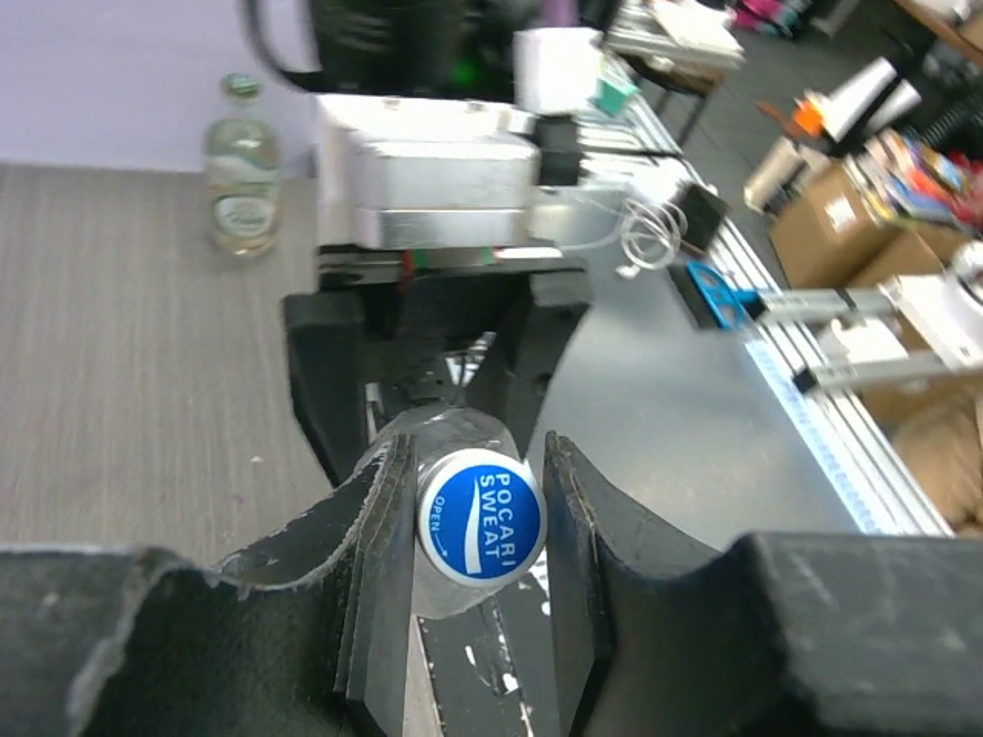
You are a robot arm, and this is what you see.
Question: Which side edge of the image does the bottle at pixel (240,142) fail to be nearer to than the cap at pixel (483,505), right or left?
A. left B. right
Answer: B.

Question: Claim one: the cap at pixel (483,505) is bigger than the bottle at pixel (240,142). Claim two: the bottle at pixel (240,142) is bigger than the cap at pixel (483,505). Which claim is false, claim one or claim two?
A. claim two B. claim one
Answer: B.

Question: If the cap at pixel (483,505) and the bottle at pixel (240,142) were each packed in a box cut exactly to size, which box would the bottle at pixel (240,142) go into, the bigger box or the smaller box?
A. the bigger box B. the smaller box
Answer: A.

Question: Measuring how far the cap at pixel (483,505) is from the bottle at pixel (240,142), with the tape's end hooked on the bottle at pixel (240,142), which way does the tape run across the photo: right or left?
A. right B. left
Answer: A.

